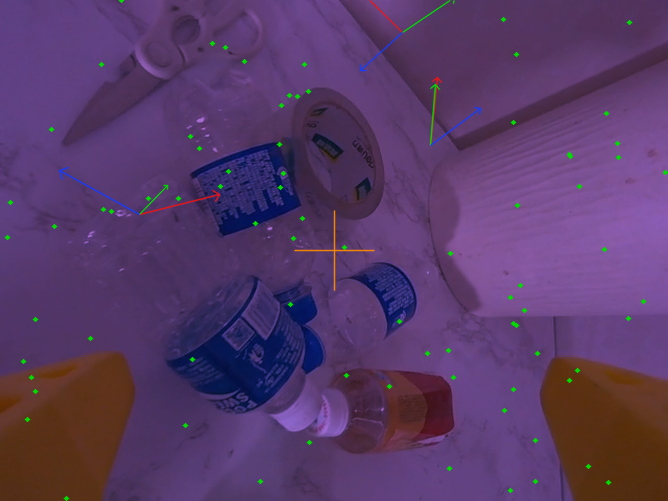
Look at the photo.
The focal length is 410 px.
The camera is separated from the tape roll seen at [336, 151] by 353 mm.
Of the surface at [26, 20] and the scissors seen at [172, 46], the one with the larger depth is the scissors seen at [172, 46].
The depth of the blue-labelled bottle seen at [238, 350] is 196 mm.
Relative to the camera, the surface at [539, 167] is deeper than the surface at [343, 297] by 109 mm.
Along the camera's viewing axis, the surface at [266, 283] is 245 mm out.
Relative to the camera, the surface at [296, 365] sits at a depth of 217 mm.
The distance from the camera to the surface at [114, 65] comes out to 239 mm.
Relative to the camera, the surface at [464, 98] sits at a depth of 522 mm.
